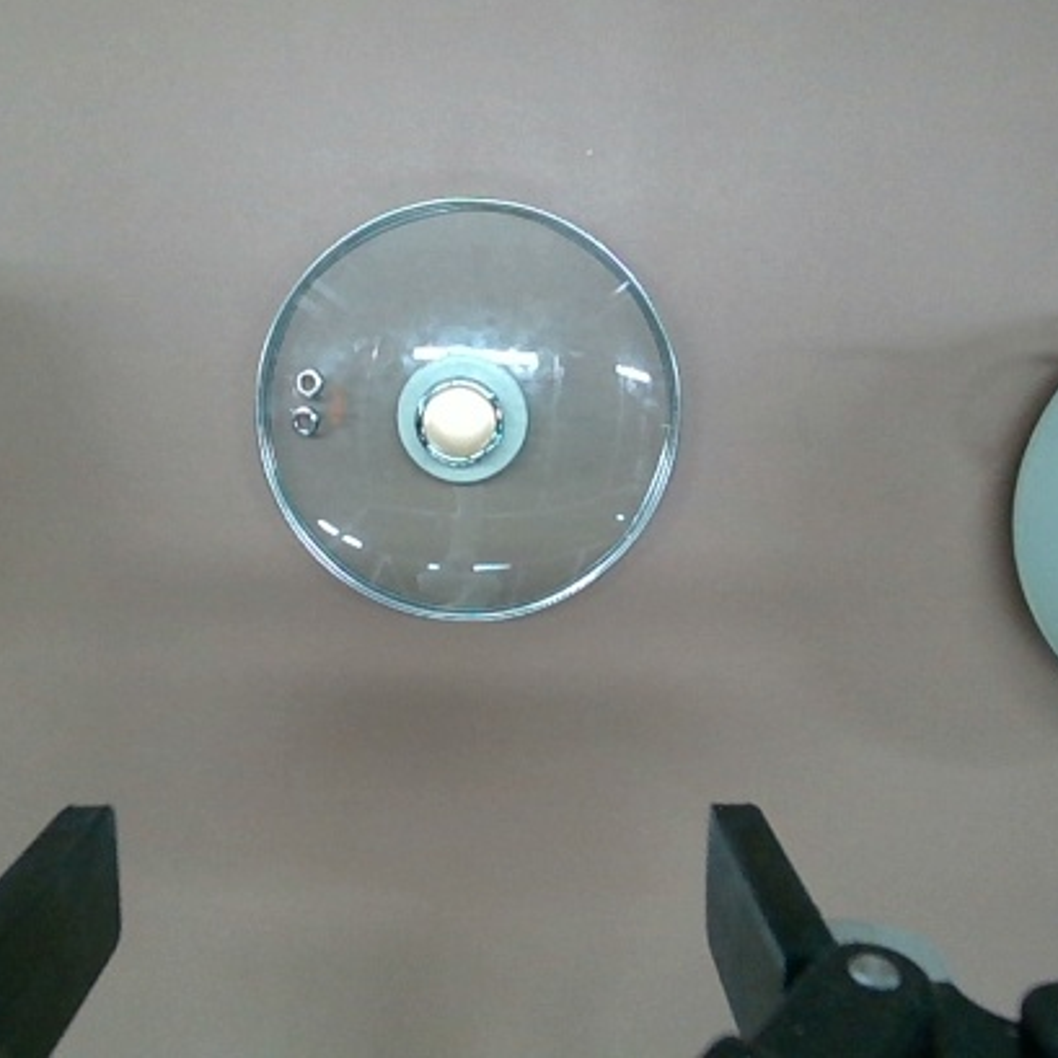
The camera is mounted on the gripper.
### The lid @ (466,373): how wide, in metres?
around 0.237 m

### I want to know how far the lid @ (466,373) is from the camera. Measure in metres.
around 0.544 m

